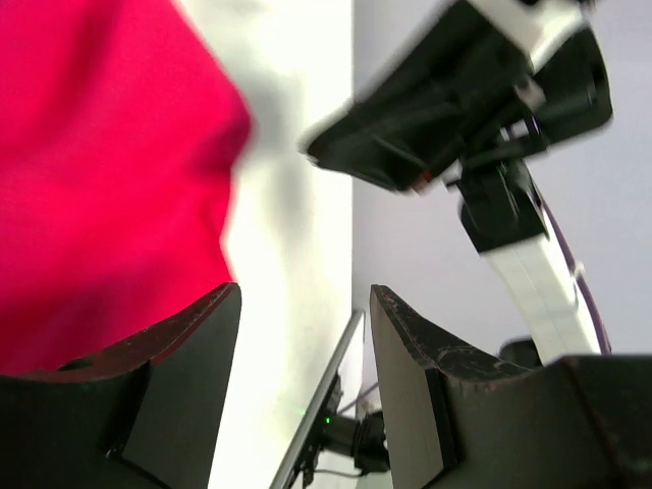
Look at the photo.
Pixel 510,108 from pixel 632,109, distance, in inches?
19.6 inches
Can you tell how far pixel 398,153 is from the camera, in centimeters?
23.8 centimeters
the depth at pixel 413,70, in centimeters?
21.2 centimeters
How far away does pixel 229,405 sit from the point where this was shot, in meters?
0.372 meters
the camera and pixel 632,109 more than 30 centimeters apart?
yes
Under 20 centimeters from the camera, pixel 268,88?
no
